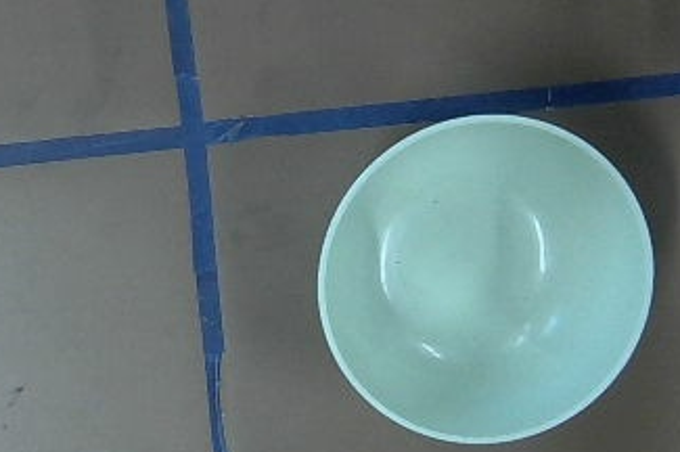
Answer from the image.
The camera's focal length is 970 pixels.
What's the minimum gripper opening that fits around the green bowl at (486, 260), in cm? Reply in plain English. Measured across, the green bowl at (486, 260) comes to 13.4cm.
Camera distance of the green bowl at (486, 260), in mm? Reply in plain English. From where the picture was taken, the green bowl at (486, 260) is about 442mm away.
